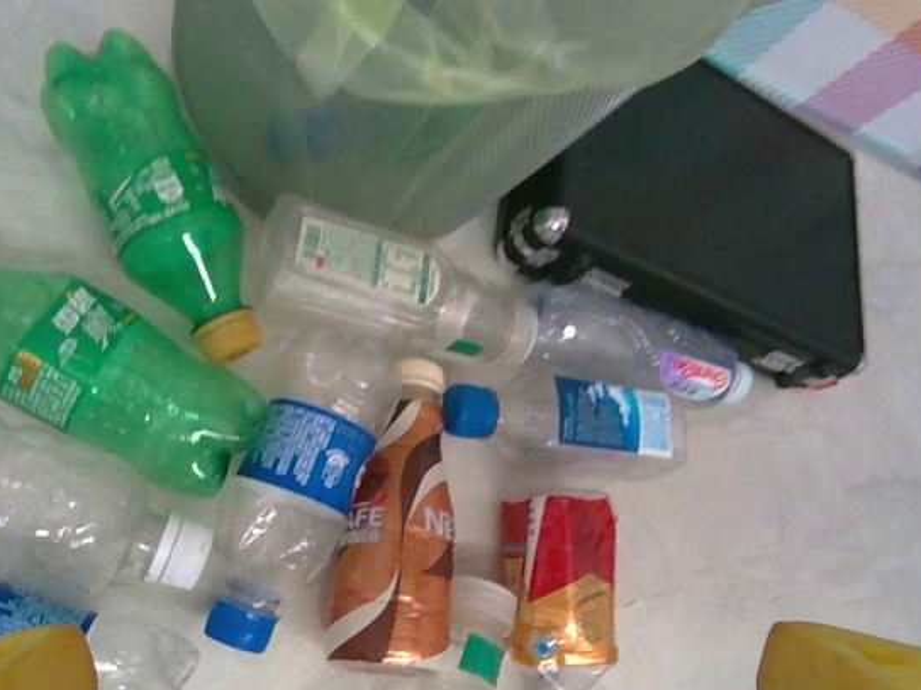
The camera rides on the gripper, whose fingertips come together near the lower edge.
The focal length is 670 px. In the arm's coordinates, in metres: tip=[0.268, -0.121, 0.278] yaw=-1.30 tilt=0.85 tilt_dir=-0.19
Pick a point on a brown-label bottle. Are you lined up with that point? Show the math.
Brown-label bottle: pixel (392, 548)
Spot straight below the gripper: (172, 619)
Offset right in the picture ≈ 0.088 m
Offset up in the picture ≈ 0.033 m
Picture right, in the arm's axes = (cos(yaw), sin(yaw)) = (cos(-1.30), sin(-1.30)) = (0.267, -0.964)
Picture up, in the arm's axes = (-sin(yaw), cos(yaw)) = (0.964, 0.267)
Move = offset right · picture right + offset up · picture up = 0.088 · (0.267, -0.964) + 0.033 · (0.964, 0.267) = (0.055, -0.076) m
Target = tip + move = (0.268, -0.121) + (0.055, -0.076) = (0.323, -0.197) m
Length of the move = √(0.055² + (-0.076)²) = 0.094 m
Lined up (within 0.02 m)? 0.094 ≥ 0.02, so no
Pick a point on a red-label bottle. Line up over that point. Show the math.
Red-label bottle: pixel (560, 585)
Spot straight below the gripper: (172, 619)
Offset right in the picture ≈ 0.186 m
Offset up in the picture ≈ 0.017 m
Picture right, in the arm's axes = (cos(yaw), sin(yaw)) = (cos(-1.30), sin(-1.30)) = (0.267, -0.964)
Picture up, in the arm's axes = (-sin(yaw), cos(yaw)) = (0.964, 0.267)
Move = offset right · picture right + offset up · picture up = 0.186 · (0.267, -0.964) + 0.017 · (0.964, 0.267) = (0.066, -0.175) m
Target = tip + move = (0.268, -0.121) + (0.066, -0.175) = (0.334, -0.296) m
Length of the move = √(0.066² + (-0.175)²) = 0.187 m
Lined up to begin with (within 0.02 m)? 0.187 ≥ 0.02, so no
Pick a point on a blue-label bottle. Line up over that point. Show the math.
Blue-label bottle: pixel (575, 417)
Spot straight below the gripper: (172, 619)
Offset right in the picture ≈ 0.198 m
Offset up in the picture ≈ 0.108 m
Picture right, in the arm's axes = (cos(yaw), sin(yaw)) = (cos(-1.30), sin(-1.30)) = (0.267, -0.964)
Picture up, in the arm's axes = (-sin(yaw), cos(yaw)) = (0.964, 0.267)
Move = offset right · picture right + offset up · picture up = 0.198 · (0.267, -0.964) + 0.108 · (0.964, 0.267) = (0.157, -0.162) m
Target = tip + move = (0.268, -0.121) + (0.157, -0.162) = (0.425, -0.283) m
Length of the move = √(0.157² + (-0.162)²) = 0.226 m
Lined up to begin with (within 0.02 m)? 0.226 ≥ 0.02, so no
